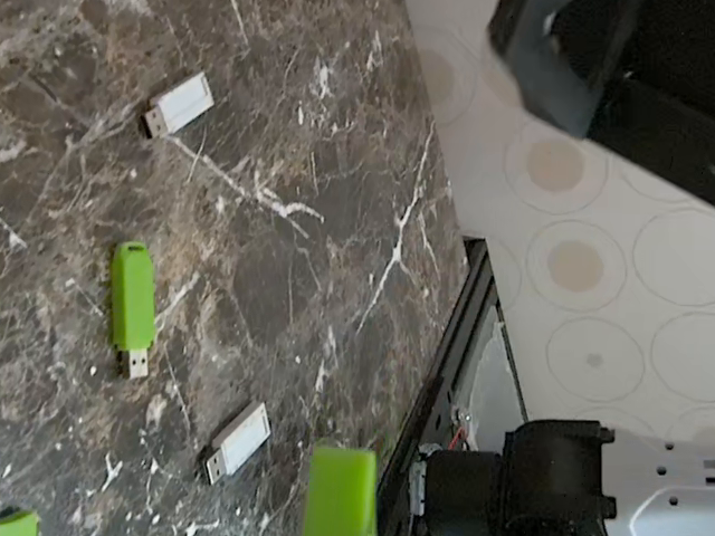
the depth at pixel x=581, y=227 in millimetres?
809
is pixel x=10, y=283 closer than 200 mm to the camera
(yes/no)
no
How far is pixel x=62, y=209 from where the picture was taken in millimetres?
306
